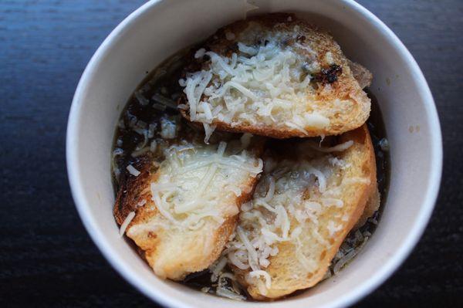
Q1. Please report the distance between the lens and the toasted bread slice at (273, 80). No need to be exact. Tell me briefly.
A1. Estimated at 0.23 m.

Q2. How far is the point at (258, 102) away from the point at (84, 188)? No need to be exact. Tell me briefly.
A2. Roughly 0.06 m in a straight line.

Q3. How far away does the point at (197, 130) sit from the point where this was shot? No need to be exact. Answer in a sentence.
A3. Its depth is about 0.24 m.

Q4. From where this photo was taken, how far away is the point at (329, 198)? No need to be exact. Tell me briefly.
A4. Looks like 0.23 m.

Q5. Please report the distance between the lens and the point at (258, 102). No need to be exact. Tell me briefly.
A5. Estimated at 0.23 m.

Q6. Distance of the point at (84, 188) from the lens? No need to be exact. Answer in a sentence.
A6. That's 0.22 m.

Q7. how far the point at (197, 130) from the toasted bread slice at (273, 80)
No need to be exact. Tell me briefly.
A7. Looks like 0.03 m.

